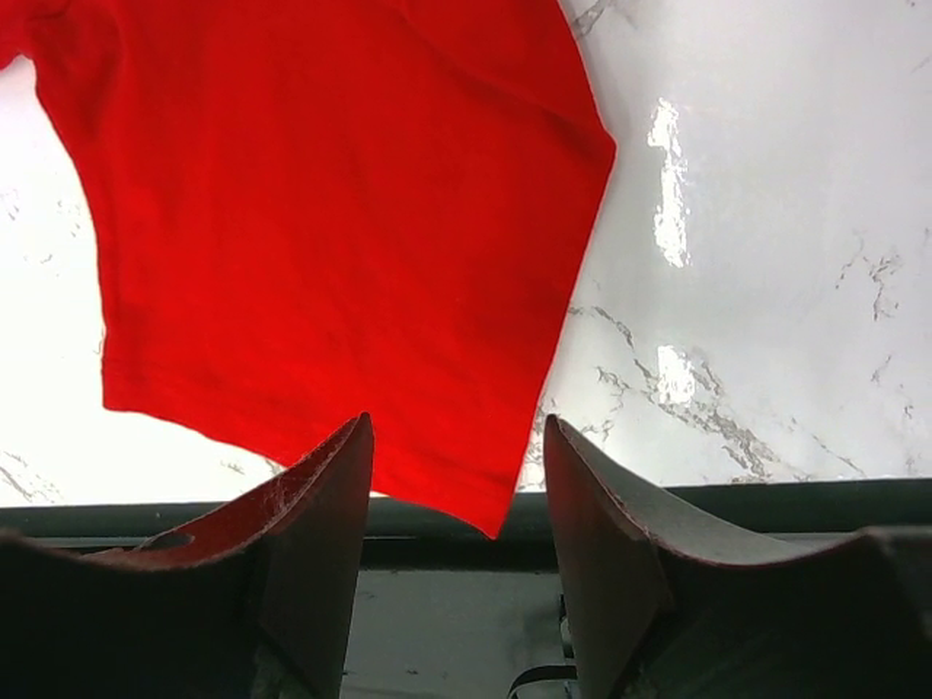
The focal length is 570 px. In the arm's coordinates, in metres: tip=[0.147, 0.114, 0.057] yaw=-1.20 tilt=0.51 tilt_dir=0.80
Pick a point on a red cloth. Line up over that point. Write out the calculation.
Red cloth: at (344, 192)
Going straight down, the gripper lands at: (489, 357)
Error right in the picture ≈ -0.047 m
Error up in the picture ≈ 0.053 m
Picture right, in the arm's axes = (cos(yaw), sin(yaw)) = (cos(-1.20), sin(-1.20)) = (0.362, -0.932)
Picture up, in the arm's axes = (-sin(yaw), cos(yaw)) = (0.932, 0.362)
Move = error right × picture right + error up × picture up = -0.047 × (0.362, -0.932) + 0.053 × (0.932, 0.362) = (0.032, 0.063) m
New position = tip + move = (0.147, 0.114) + (0.032, 0.063) = (0.179, 0.177) m
Distance to move = √(0.032² + 0.063²) = 0.071 m
Already lined up (within 0.02 m)? 0.071 ≥ 0.02, so no
